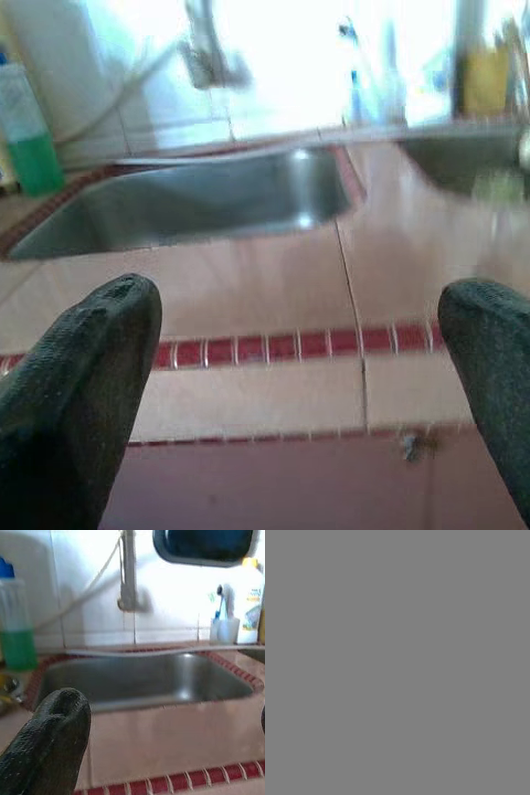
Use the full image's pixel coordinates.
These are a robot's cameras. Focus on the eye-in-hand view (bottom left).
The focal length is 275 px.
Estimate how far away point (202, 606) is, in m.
0.779
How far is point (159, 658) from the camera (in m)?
0.703
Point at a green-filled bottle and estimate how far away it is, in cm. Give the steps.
Location: (10, 621)
Edge pixels: (4, 560), (22, 670)
Span in pixels = √((22 - 4)² + (670 - 560)²) = 111 px
Actual span ≈ 19.9 cm
Depth = focal length × actual span / span in pixels = 275 × 19.9 / 111 = 49.3 cm
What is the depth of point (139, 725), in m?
0.350
